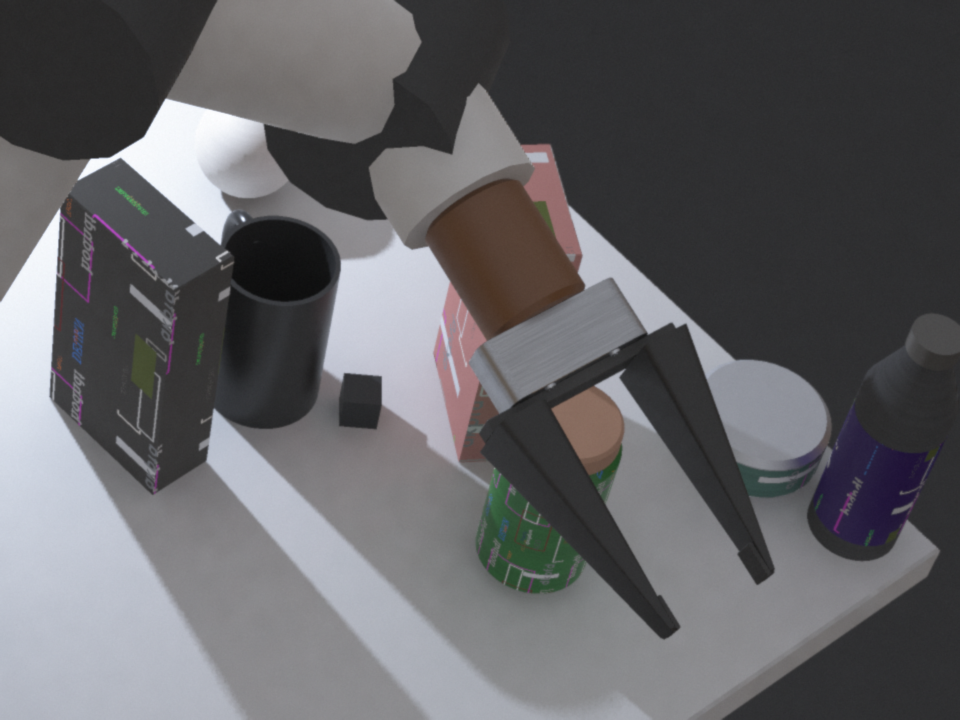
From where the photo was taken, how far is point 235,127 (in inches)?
59.41

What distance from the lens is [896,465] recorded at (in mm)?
1379

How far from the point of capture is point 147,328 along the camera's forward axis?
1.303 metres

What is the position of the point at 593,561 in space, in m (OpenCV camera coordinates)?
(0.048, 0.086, 1.051)

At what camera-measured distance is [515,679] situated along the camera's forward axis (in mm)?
1350

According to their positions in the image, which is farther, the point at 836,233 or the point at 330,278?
the point at 836,233

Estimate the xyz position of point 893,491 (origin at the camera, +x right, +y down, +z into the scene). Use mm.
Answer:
(234, 74, 1397)

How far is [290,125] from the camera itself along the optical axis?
1.019 metres

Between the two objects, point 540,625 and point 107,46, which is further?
point 540,625

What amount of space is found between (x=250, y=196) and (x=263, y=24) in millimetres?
598

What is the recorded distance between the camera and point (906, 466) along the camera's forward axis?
1.380 m

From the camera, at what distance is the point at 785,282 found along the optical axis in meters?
2.824

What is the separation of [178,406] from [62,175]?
0.414 meters

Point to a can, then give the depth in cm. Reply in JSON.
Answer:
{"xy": [771, 425], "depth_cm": 145.7}

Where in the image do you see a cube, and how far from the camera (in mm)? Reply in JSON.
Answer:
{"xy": [360, 401], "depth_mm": 1433}

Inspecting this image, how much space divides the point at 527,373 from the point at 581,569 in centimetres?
35.8

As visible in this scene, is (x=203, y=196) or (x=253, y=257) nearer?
(x=253, y=257)

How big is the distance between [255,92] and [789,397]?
0.591 m

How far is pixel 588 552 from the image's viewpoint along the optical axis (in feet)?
3.443
